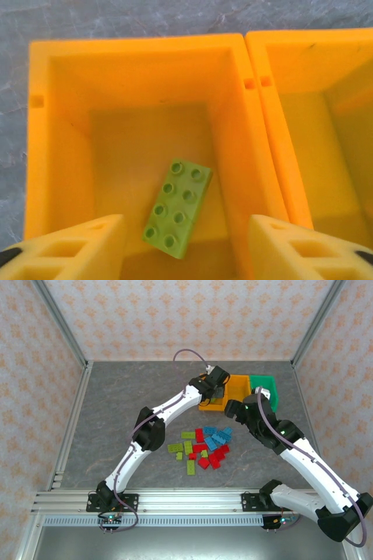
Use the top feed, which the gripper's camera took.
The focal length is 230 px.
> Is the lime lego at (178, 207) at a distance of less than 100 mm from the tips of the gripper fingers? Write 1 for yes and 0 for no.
1
